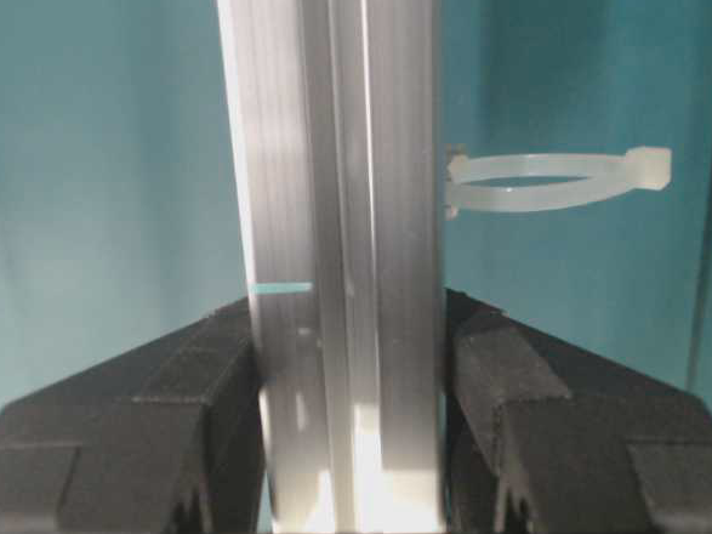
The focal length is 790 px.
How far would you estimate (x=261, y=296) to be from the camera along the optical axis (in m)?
0.116

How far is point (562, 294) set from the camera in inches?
15.24

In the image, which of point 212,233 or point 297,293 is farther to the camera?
point 212,233

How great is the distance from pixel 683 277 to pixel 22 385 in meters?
0.326

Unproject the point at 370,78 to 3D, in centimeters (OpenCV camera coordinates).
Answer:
(0.2, -2.6, 11.0)

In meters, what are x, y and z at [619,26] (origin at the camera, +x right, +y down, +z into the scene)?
(0.114, -0.105, 0.343)

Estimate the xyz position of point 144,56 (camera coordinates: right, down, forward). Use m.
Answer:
(-0.091, -0.091, 0.340)

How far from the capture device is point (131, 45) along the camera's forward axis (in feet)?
1.110

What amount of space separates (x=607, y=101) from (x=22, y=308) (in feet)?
0.939

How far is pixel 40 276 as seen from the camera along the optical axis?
0.365m

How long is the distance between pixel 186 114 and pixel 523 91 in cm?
15.1

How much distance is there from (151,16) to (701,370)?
31.4 centimetres

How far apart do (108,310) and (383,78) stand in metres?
0.295

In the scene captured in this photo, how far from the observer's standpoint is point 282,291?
116 mm

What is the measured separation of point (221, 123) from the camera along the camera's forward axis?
13.75 inches

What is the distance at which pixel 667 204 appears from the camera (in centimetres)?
37.0

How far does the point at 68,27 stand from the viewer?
1.093 ft

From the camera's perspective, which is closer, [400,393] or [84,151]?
[400,393]

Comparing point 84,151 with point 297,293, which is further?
point 84,151

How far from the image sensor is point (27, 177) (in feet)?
1.150

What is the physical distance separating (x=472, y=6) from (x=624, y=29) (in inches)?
2.64
